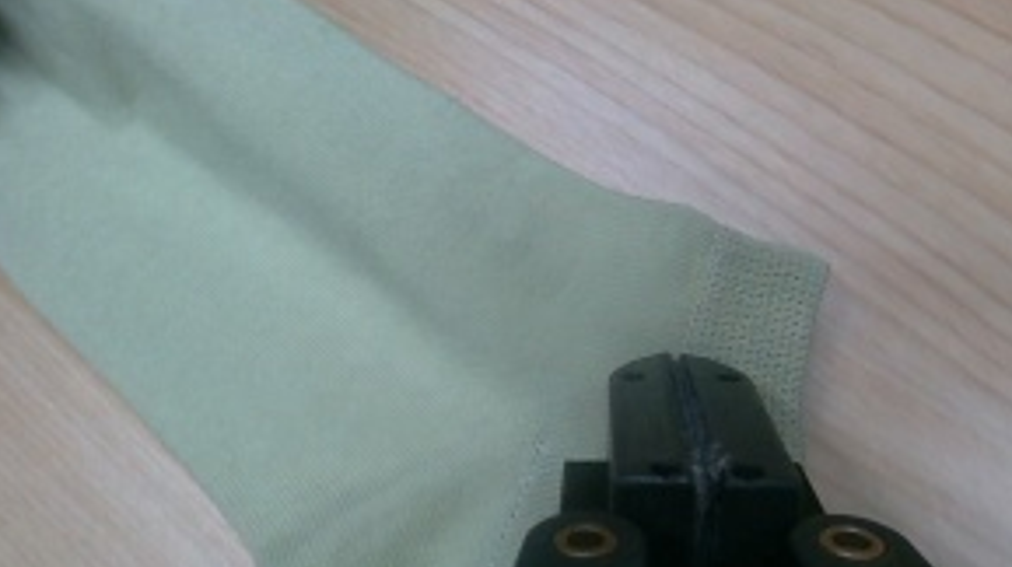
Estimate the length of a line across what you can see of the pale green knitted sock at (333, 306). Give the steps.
Actual size ≈ 8.0 cm
Endpoints: (227, 516), (442, 95)
Apparent size = √((442 - 227)² + (516 - 95)²) = 473 px
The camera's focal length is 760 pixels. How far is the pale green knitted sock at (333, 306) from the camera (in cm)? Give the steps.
Depth = focal length × actual size / apparent size = 760 × 8.0 / 473 = 12.9 cm
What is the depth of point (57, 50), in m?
0.140
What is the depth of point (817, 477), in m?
0.112
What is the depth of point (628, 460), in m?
0.078
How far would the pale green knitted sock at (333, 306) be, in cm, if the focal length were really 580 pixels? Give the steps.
Depth = focal length × actual size / apparent size = 580 × 8.0 / 473 = 9.8 cm
